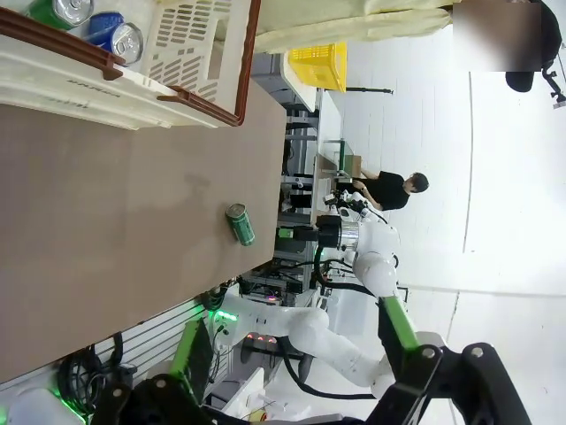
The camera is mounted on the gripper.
The camera sees the green can at (240, 223) at a depth of 85.7 centimetres.
The image puts the basket at (203, 53) at a depth of 43.0 centimetres.
Measured from the camera, the surface at (301, 271) is 308.5 centimetres away.
The z-distance from the camera to the blue can at (119, 35) is 26.7 centimetres.
The surface at (233, 321) has a depth from the camera of 109.0 centimetres.
Looking through the camera, the surface at (87, 109) is about 33.0 centimetres away.
The additional distance from the camera to the surface at (561, 189), beyond the surface at (269, 77), is 239.1 centimetres.
Measured from the camera, the surface at (54, 276) is 36.0 centimetres away.
